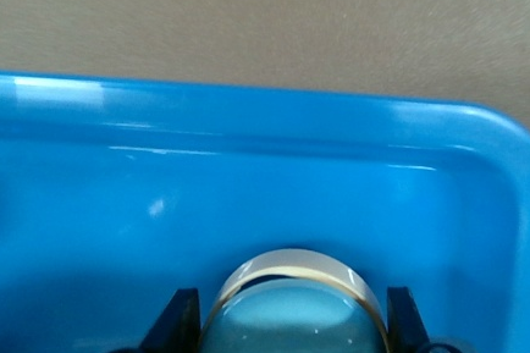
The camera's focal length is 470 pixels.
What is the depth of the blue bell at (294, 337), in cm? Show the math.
True size ≈ 5.4 cm
Endpoints: (200, 337), (387, 337)
Size in pixels = 387 - 200 = 187 px
Distance from the camera = focal length * true size / size in pixels = 470 * 5.4 / 187 = 13.6 cm
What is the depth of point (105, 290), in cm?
17.1
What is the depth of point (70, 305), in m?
0.172
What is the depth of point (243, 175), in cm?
16.6
